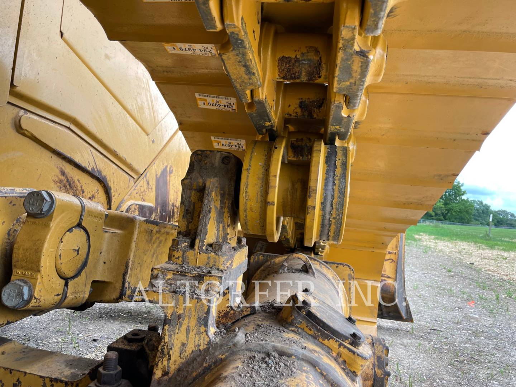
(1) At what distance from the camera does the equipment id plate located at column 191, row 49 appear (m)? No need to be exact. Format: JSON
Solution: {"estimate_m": 0.83}
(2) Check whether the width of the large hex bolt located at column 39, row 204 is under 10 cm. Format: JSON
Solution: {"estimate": true}
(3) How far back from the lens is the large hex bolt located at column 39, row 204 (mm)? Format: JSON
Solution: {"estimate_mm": 730}
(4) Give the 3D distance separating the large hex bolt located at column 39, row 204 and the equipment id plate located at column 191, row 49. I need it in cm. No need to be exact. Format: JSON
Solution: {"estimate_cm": 35}
